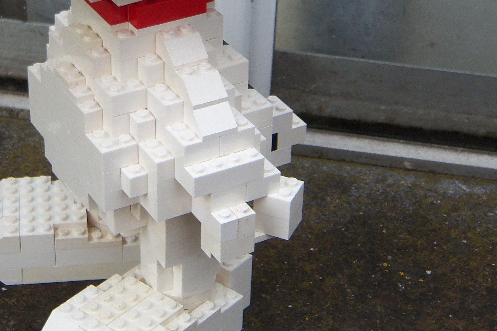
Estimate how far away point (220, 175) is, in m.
0.467
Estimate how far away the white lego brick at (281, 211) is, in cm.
49.8
